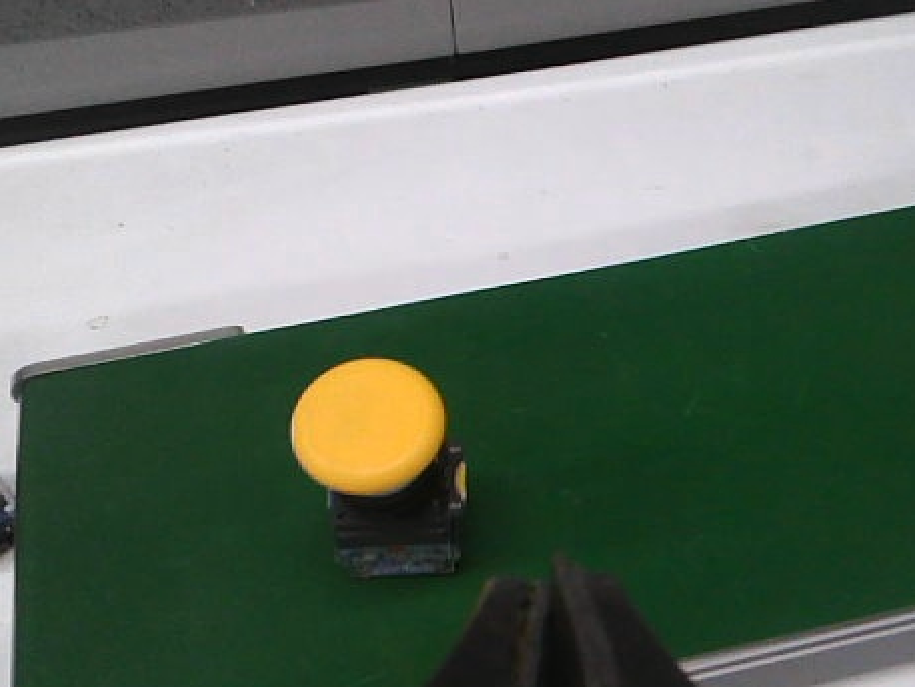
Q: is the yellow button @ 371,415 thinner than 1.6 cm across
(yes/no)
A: No.
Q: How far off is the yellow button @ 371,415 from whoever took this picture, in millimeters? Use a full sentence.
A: The yellow button @ 371,415 lies at roughly 246 mm from the camera.
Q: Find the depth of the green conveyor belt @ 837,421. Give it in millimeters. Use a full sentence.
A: The green conveyor belt @ 837,421 is at a depth of 327 mm.
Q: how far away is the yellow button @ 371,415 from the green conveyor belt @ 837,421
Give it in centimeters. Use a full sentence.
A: The 3D distance between the green conveyor belt @ 837,421 and the yellow button @ 371,415 comes to 16.2 cm.
